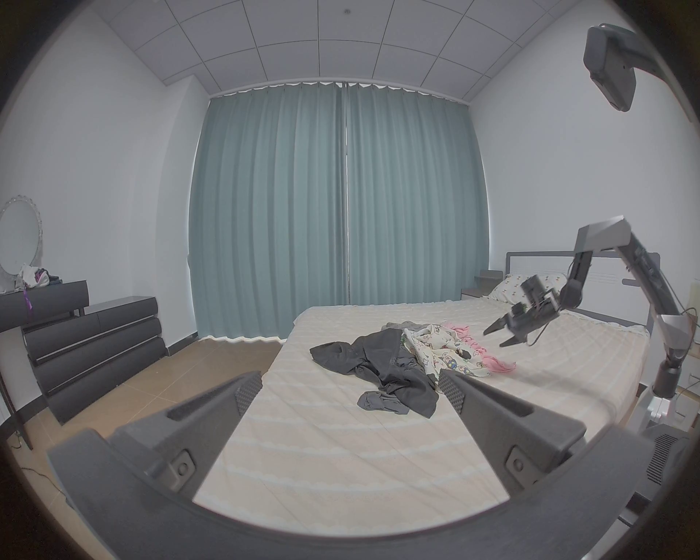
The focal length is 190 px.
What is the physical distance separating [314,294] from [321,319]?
608 millimetres

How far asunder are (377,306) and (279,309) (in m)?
0.943

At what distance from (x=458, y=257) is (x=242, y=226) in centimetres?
224.6

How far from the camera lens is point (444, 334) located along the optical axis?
0.680m

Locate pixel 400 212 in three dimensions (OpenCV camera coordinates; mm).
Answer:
(502, -658, 1747)

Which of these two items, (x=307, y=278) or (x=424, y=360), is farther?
(x=307, y=278)

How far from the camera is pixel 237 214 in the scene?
1.620 metres

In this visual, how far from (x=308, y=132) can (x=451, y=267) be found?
2.043m

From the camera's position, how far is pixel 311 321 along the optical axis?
1.140 meters

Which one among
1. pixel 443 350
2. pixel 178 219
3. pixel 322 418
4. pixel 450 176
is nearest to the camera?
pixel 322 418

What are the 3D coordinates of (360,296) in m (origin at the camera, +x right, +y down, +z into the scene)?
(0.114, 0.155, 1.783)

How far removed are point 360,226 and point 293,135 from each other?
1179 mm

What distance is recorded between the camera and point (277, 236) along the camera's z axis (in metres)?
1.672

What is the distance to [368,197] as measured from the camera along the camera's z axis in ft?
5.608

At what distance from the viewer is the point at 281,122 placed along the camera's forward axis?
155.4cm

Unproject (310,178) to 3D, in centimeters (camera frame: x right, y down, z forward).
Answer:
(-36.0, -96.7, 164.4)

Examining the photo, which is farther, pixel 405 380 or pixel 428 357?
pixel 428 357

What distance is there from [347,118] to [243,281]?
1.997 m

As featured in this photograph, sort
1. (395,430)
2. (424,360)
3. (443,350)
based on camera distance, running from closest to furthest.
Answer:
1. (395,430)
2. (424,360)
3. (443,350)

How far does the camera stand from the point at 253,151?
5.129 feet

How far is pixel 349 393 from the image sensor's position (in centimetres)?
47.4

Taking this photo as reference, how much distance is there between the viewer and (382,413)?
0.392 metres

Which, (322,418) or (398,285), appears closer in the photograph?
(322,418)
